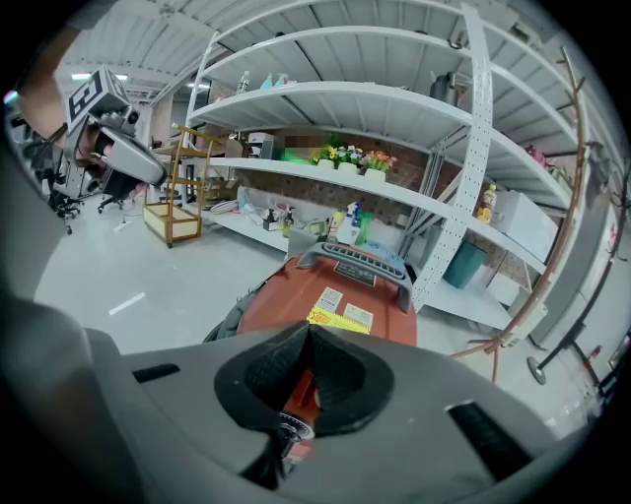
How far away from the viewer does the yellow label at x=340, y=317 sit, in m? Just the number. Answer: 0.145
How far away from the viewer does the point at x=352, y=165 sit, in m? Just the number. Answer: 0.772
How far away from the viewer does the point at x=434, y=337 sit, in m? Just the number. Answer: 0.601
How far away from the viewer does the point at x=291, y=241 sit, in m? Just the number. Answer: 0.434
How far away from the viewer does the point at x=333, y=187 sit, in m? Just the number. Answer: 1.225
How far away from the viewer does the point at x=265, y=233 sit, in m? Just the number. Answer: 0.901
